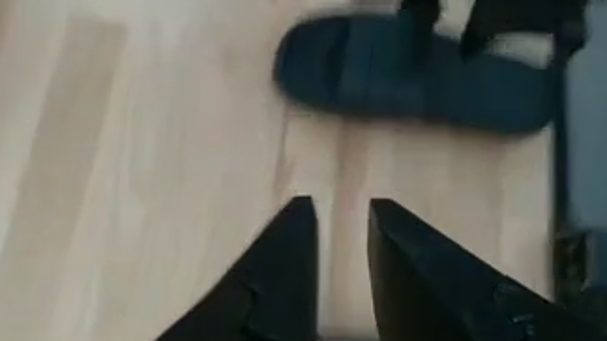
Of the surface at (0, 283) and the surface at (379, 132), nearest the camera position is the surface at (0, 283).
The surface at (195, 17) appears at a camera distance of 49.3 centimeters.
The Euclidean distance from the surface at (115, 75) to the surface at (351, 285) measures 24.5 centimeters.
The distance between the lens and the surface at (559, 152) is 52.7 centimeters.
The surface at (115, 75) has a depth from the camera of 47.1 centimeters.
